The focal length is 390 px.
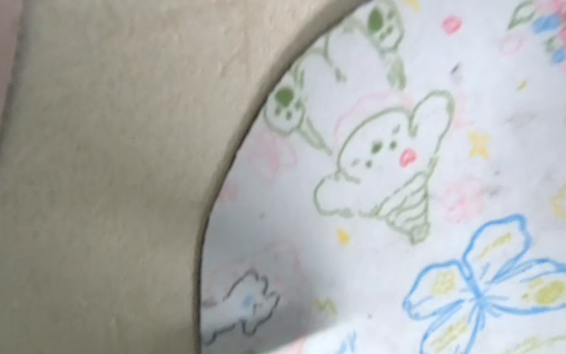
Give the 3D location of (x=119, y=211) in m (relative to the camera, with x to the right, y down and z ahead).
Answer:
(-0.035, 0.007, 0.082)

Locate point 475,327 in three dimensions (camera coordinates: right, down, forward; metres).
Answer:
(0.062, 0.045, 0.126)

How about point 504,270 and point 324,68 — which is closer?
point 324,68

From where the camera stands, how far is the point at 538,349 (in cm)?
14.0

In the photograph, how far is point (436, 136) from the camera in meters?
0.099

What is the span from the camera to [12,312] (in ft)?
0.261

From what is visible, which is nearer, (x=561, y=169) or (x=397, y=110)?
(x=397, y=110)

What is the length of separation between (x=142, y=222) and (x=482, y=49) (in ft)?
0.295

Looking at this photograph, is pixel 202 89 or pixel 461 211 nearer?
pixel 202 89

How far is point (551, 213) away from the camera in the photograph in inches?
4.72

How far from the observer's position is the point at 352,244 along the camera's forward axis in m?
0.101

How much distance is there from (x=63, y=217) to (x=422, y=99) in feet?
0.276

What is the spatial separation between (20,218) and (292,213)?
0.056 metres

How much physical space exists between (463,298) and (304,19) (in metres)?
0.092

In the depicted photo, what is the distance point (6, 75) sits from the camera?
0.222 ft

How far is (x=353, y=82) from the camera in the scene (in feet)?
0.293

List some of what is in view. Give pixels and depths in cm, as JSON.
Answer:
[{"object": "blue butterfly", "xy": [495, 288], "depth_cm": 12.3}]

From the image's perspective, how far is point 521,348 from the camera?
5.39 inches
